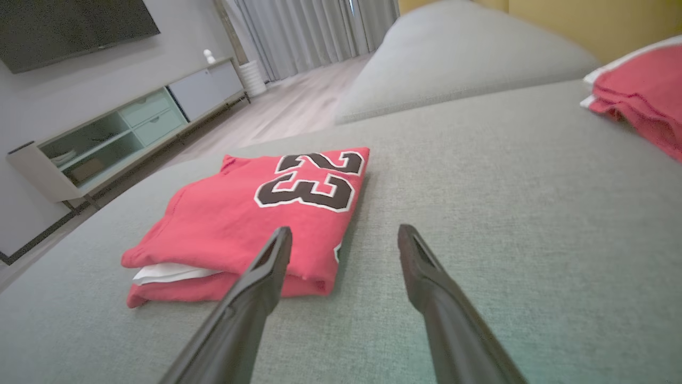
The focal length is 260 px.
depth reading for the point at (x=106, y=172): 169 centimetres
depth reading for the point at (x=212, y=150): 194 centimetres
depth reading for the point at (x=404, y=339): 14 centimetres
depth reading for the point at (x=504, y=253): 16 centimetres
depth reading for the point at (x=372, y=252): 19 centimetres
